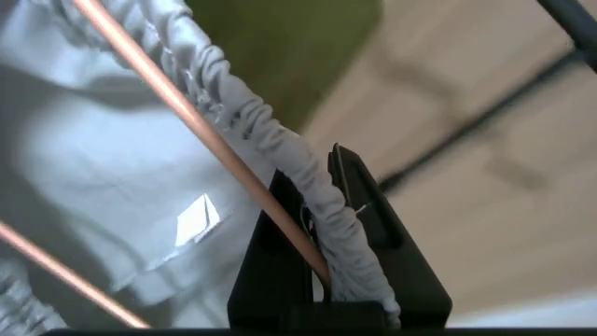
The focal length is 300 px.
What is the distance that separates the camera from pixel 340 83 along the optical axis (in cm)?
70.2

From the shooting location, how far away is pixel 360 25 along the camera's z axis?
0.578m
